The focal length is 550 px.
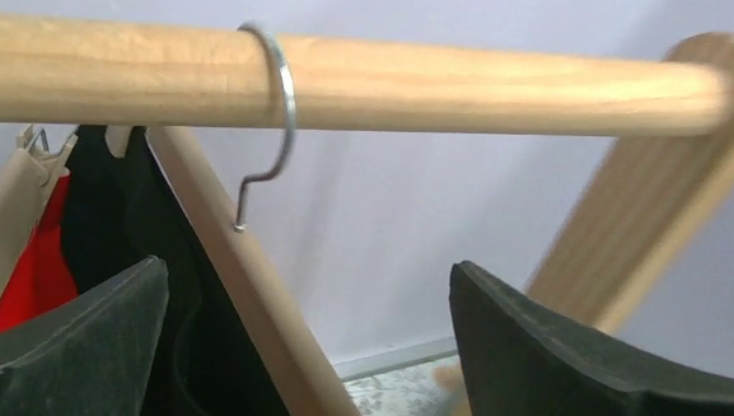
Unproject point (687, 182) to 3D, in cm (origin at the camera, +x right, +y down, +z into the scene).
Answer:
(13.1, -1.1, 23.6)

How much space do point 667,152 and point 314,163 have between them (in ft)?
1.055

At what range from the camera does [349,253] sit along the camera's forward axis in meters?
0.620

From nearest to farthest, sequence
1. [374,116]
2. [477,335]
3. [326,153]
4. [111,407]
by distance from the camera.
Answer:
[111,407]
[477,335]
[374,116]
[326,153]

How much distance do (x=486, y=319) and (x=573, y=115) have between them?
3.38 inches

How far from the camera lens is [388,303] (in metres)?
0.726

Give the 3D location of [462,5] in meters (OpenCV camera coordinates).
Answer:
(0.081, -0.175, 0.479)

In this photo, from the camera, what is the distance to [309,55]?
0.140m

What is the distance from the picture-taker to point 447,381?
0.808 m

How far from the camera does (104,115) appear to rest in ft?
0.413

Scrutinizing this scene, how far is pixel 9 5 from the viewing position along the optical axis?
0.324 metres

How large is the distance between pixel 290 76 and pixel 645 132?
132 millimetres

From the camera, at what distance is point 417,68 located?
0.495ft

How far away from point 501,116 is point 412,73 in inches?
1.27

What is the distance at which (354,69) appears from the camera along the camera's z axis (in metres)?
0.143

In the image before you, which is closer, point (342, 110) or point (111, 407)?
point (111, 407)

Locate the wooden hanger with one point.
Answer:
[265,297]

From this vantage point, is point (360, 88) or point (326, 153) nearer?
point (360, 88)
